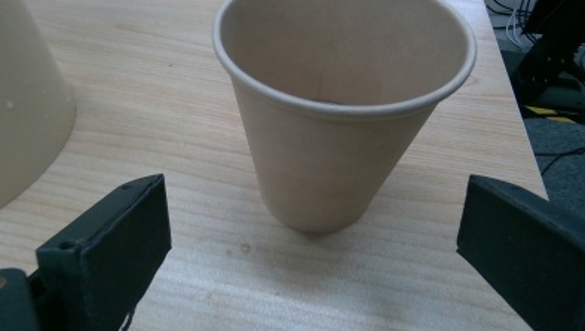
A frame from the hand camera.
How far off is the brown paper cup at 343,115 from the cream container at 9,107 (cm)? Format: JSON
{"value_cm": 14.4}
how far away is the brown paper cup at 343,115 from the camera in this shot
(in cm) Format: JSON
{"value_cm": 7.0}
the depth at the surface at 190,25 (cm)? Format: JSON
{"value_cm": 23.9}
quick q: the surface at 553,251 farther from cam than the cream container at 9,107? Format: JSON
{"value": false}
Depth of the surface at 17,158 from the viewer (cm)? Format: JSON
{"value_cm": 14.0}
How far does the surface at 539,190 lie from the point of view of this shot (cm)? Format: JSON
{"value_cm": 16.1}
